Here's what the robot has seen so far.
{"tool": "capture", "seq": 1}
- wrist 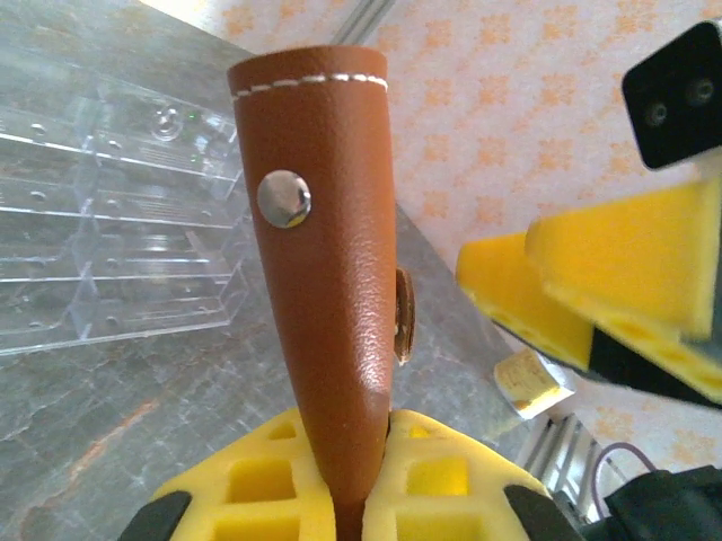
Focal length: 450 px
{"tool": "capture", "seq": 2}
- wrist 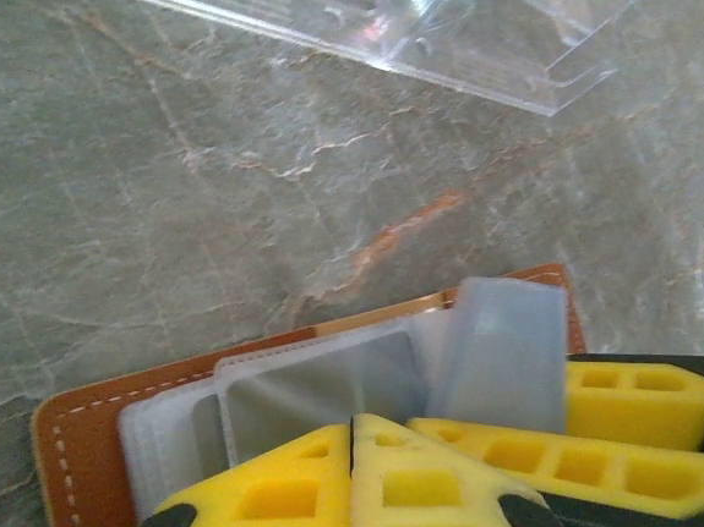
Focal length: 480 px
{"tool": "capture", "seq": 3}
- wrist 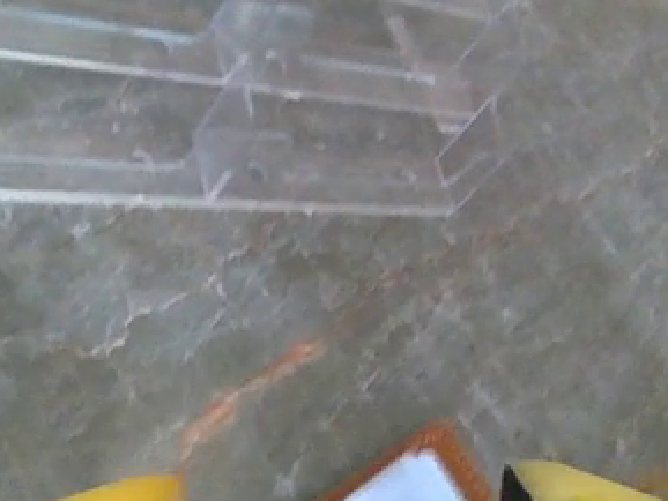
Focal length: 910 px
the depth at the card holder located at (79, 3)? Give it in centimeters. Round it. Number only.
22
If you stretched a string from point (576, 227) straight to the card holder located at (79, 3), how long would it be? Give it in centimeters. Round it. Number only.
21
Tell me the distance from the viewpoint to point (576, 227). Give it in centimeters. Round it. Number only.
36
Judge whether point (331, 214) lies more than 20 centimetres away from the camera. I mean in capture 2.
No.
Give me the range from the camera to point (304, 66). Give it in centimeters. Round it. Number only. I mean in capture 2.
13
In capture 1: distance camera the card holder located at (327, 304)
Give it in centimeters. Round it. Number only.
5
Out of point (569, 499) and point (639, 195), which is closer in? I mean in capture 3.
point (569, 499)
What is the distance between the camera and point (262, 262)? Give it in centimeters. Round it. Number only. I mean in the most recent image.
26
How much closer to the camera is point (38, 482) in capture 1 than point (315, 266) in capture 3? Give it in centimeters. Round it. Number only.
8
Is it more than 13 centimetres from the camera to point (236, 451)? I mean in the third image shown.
Yes.
